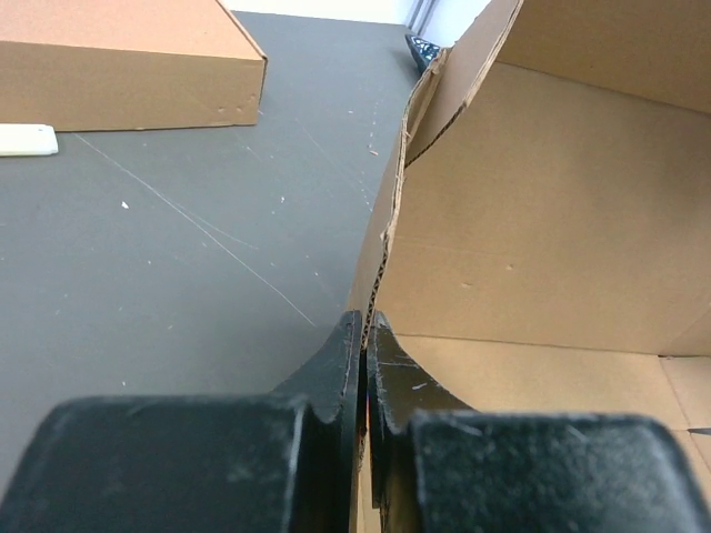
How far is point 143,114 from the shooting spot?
0.334 meters

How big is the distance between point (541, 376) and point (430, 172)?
0.535 ft

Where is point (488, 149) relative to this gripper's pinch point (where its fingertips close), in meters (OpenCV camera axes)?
(0.057, -0.073, 0.048)

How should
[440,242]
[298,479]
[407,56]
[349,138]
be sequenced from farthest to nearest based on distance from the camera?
[407,56] → [349,138] → [440,242] → [298,479]

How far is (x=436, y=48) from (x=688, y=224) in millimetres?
506

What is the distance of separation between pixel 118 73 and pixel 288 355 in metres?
0.234

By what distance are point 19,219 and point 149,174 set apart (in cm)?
8.6

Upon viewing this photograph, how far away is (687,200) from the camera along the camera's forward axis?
22.2cm

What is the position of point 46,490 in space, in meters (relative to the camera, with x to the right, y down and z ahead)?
(-0.022, 0.016, 0.030)

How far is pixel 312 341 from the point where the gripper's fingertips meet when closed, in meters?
0.130

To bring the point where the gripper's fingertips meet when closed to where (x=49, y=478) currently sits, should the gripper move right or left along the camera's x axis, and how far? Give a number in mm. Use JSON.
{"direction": "left", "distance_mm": 23}

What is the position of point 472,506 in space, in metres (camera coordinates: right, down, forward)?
(0.008, 0.016, 0.029)

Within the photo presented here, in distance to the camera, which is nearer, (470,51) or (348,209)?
(470,51)

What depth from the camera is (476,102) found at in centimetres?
18.2

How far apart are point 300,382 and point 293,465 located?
5.4 centimetres

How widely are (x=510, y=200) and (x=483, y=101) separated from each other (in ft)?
0.181

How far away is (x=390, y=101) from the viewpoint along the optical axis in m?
0.538

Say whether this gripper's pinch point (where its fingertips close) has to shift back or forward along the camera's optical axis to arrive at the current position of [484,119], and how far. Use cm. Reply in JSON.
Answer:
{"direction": "forward", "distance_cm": 3.8}

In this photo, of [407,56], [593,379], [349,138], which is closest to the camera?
[593,379]

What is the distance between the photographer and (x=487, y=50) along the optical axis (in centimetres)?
11.4

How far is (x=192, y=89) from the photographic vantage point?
34.3 centimetres

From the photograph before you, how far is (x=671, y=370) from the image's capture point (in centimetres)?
30.6

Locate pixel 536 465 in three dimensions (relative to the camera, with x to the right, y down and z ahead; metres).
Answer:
(0.012, 0.014, 0.031)

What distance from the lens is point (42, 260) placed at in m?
0.243

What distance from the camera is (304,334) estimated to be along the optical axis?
0.273 m

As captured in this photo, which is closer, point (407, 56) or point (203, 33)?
point (203, 33)
